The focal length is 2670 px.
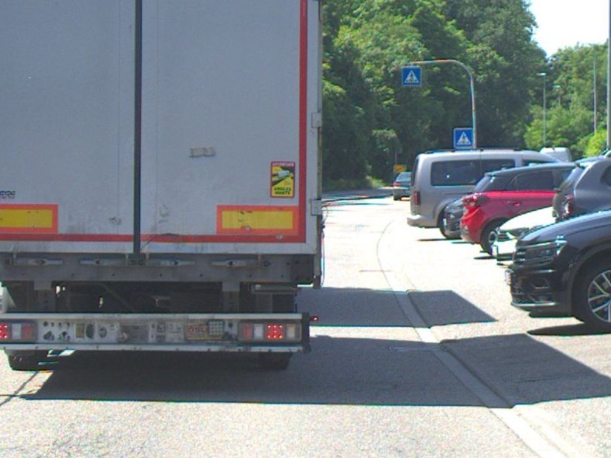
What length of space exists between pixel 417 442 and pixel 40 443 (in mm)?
2205

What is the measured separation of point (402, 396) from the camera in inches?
746

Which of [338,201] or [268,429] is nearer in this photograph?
[268,429]

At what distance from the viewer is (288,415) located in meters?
17.2

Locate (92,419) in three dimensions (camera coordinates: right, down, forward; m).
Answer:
(-1.36, 1.20, 16.95)

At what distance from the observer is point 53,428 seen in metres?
16.2

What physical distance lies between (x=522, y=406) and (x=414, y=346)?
6.37 m

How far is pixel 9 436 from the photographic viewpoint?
15713 mm

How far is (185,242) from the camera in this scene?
1794 cm

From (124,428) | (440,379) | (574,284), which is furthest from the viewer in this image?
(574,284)

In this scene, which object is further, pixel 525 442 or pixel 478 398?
pixel 478 398

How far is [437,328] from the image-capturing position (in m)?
27.0

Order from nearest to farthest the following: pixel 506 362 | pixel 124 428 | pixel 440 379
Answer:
1. pixel 124 428
2. pixel 440 379
3. pixel 506 362

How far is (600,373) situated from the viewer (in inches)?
797

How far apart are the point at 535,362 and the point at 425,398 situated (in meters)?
3.27

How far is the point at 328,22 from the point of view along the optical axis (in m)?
18.0

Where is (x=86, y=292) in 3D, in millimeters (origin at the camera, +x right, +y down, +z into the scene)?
(-1674, 489, 20420)

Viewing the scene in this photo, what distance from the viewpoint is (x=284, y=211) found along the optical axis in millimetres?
17978

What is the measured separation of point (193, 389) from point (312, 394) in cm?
108

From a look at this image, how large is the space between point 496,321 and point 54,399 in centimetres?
958

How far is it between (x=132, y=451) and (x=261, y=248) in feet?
18.5

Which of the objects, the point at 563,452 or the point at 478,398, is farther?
the point at 478,398

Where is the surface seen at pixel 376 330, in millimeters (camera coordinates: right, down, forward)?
(701, 1001, 26490)
